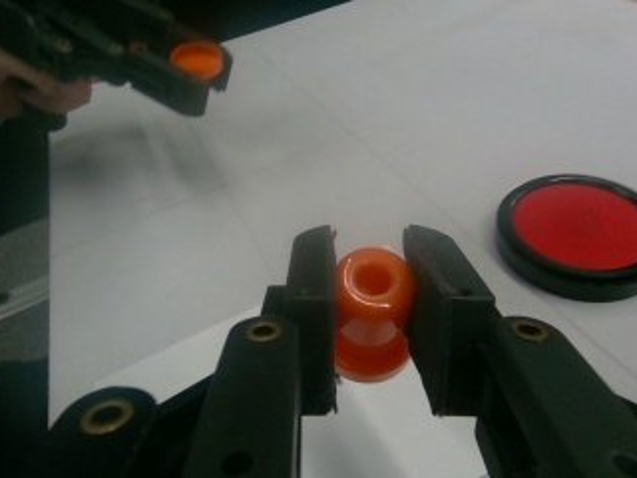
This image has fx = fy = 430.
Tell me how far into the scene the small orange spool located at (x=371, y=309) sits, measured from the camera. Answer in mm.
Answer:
Close to 84 millimetres.
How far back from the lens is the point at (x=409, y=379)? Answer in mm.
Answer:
Looks like 162 millimetres.
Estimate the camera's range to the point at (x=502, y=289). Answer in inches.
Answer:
Close to 7.2 inches.
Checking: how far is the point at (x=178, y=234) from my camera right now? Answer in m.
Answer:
0.248 metres.
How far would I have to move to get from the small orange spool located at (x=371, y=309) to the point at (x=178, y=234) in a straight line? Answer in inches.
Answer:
It comes to 7.4 inches.
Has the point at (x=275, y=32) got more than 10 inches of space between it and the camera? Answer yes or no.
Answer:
yes
